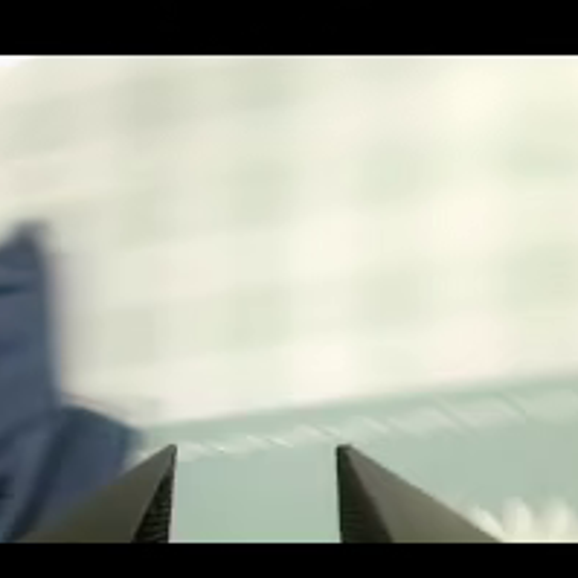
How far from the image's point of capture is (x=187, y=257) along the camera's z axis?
1.456 feet

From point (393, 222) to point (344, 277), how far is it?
45mm

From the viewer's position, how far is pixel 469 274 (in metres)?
0.408

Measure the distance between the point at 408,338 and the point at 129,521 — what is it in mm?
293

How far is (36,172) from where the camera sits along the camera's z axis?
1.556ft

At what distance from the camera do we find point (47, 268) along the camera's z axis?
0.462 meters

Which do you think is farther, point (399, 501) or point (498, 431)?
point (498, 431)

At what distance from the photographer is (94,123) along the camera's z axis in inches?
18.53

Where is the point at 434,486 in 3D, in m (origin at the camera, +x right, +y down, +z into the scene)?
(0.086, 0.117, 0.392)

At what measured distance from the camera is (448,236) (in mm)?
413

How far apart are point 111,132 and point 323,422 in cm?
24.8

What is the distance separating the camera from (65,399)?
0.443 m

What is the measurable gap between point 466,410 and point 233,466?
0.147 m

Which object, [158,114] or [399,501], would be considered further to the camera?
[158,114]

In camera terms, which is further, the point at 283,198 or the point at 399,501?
the point at 283,198

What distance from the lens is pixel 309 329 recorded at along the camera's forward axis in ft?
1.383

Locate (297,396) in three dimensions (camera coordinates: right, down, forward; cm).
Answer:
(0.6, 6.8, 41.7)

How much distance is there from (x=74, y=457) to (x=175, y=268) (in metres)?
0.145

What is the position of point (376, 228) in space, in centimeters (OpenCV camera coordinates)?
(5.4, -3.8, 42.2)

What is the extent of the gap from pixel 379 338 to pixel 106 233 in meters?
0.199

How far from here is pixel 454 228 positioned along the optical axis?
16.25 inches
